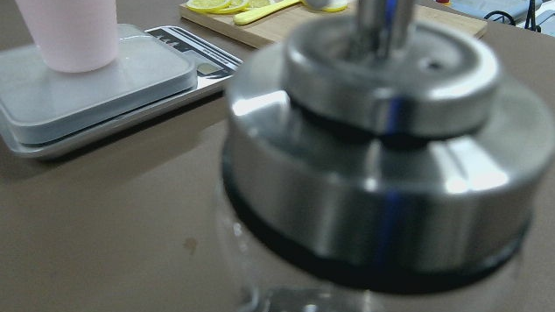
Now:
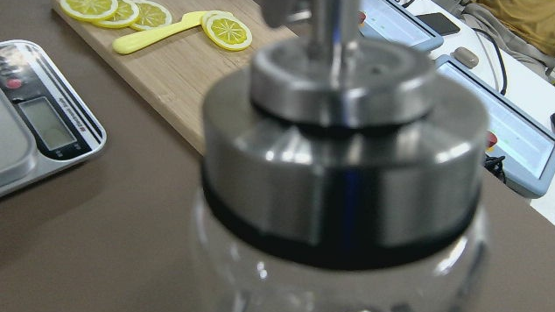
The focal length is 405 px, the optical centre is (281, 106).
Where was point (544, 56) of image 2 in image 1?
out of view
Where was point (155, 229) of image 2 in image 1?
hidden
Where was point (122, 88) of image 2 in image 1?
[247, 49]
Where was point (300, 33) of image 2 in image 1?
hidden
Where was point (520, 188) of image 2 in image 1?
out of view
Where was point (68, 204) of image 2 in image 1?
[227, 114]
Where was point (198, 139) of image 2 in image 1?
hidden
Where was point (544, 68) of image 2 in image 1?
out of view
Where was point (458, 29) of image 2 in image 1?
out of view
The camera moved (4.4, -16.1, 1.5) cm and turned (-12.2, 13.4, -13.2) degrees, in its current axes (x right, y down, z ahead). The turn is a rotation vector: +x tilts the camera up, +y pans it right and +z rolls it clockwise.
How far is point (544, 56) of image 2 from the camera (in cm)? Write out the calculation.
Match in image 1: out of view, so can't triangulate
Depth by eye ≈ 156.6 cm
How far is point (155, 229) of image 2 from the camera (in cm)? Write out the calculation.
Match in image 1: hidden, so can't triangulate
Depth by eye ≈ 32.2 cm
